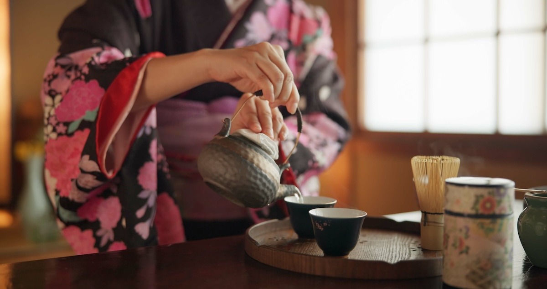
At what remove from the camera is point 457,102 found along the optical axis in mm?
2445

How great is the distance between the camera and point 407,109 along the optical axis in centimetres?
274

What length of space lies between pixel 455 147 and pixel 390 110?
0.56 metres

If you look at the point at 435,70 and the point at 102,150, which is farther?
the point at 435,70

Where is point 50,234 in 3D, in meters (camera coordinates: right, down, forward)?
(-1.27, 0.51, 2.77)

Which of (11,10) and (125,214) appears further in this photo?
(11,10)

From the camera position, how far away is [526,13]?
212cm

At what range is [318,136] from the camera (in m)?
1.55

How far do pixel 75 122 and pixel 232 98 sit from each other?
1.57 ft

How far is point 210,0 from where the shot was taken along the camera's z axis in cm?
147

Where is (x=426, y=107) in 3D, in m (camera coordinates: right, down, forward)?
(0.82, -0.20, 2.61)

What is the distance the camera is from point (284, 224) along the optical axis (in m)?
1.01

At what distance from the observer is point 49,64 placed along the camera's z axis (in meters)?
1.25

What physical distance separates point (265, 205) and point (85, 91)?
570 millimetres

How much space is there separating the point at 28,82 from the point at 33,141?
34 cm

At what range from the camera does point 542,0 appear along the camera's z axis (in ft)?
6.78

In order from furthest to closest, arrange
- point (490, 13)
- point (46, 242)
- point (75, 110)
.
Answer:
point (46, 242) > point (490, 13) > point (75, 110)

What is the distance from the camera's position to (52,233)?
2.78 m

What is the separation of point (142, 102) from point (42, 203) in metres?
2.03

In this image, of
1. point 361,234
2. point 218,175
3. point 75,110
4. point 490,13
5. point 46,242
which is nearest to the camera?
point 218,175

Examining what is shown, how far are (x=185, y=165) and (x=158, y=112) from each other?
0.56 ft

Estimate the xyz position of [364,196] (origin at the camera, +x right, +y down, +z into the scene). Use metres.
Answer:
(0.53, 0.30, 2.82)
